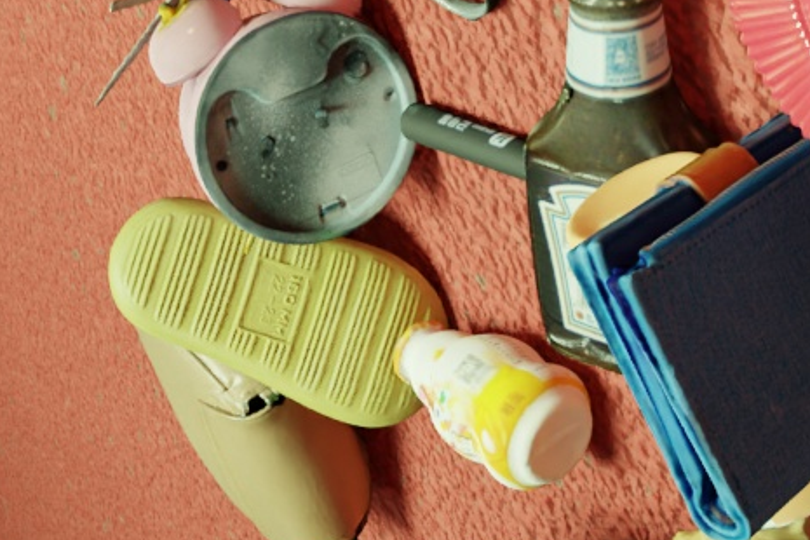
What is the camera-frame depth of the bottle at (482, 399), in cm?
79.2
